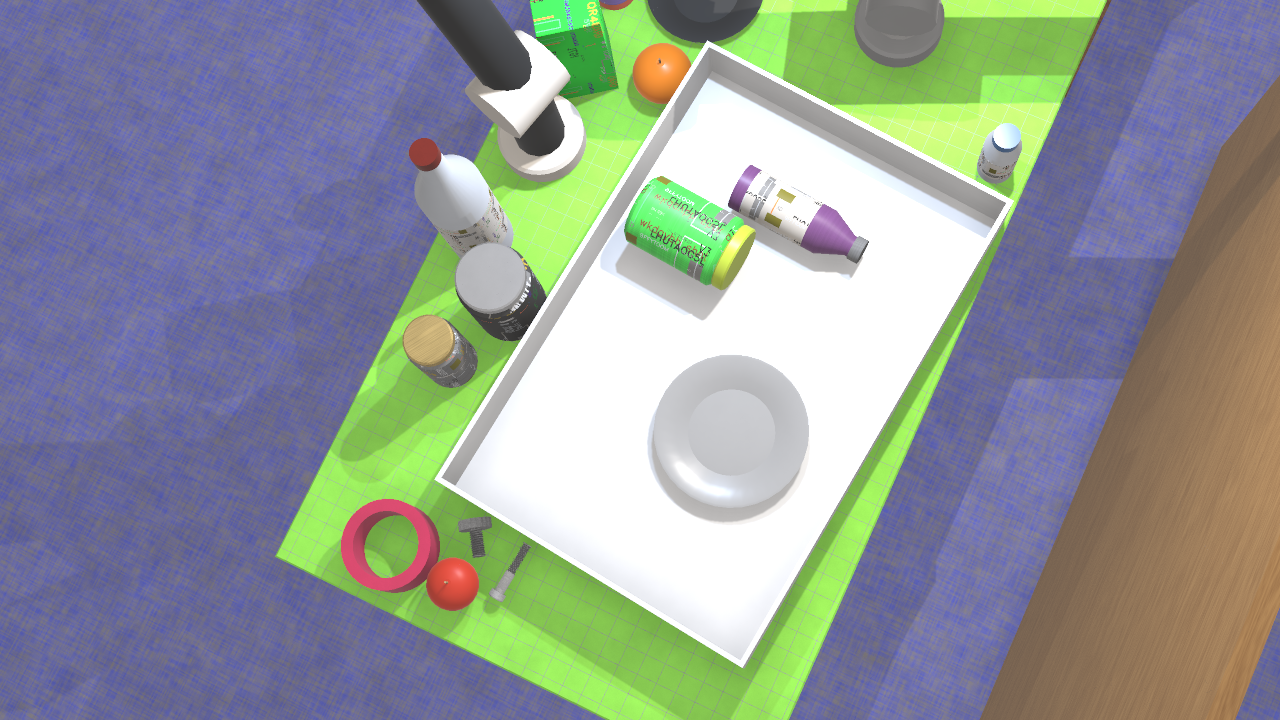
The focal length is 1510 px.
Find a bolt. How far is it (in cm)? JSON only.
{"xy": [509, 574], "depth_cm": 172.1}
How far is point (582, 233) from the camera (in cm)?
181.2
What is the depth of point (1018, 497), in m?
2.53
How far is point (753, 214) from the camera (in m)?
1.75
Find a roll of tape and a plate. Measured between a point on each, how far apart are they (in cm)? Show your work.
Roll of tape: at (359, 536), depth ≈ 173.4 cm
Plate: at (731, 431), depth ≈ 173.8 cm
Offset across the image ≈ 44.5 cm
Depth offset = 173.8 - 173.4 = 0.4 cm
Distance = √(offset across the image² + depth offset²) = √(44.5² + 0.4²) = 44.5 cm
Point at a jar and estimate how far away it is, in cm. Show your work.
Position in the image: (499, 290)
Edge pixels: (472, 314), (527, 265)
Span in pixels = √((527 - 472)² + (314 - 265)²) = 74 px
True span ≈ 8.1 cm
Depth = focal length × true span / span in pixels = 1510 × 8.1 / 74 = 165.3 cm
